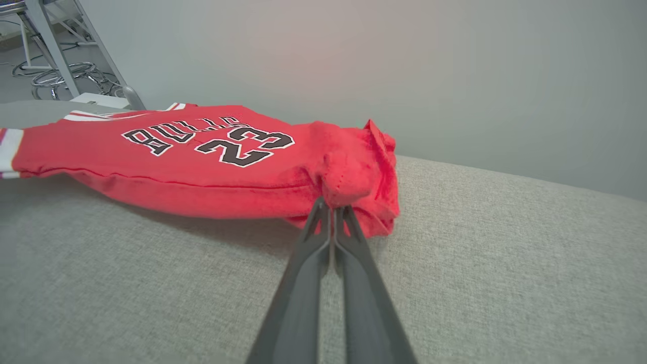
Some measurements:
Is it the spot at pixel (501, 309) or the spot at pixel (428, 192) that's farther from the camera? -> the spot at pixel (428, 192)
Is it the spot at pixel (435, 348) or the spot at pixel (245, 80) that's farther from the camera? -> the spot at pixel (245, 80)
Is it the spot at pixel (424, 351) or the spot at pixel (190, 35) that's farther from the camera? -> the spot at pixel (190, 35)
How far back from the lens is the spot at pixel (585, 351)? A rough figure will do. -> around 0.13m
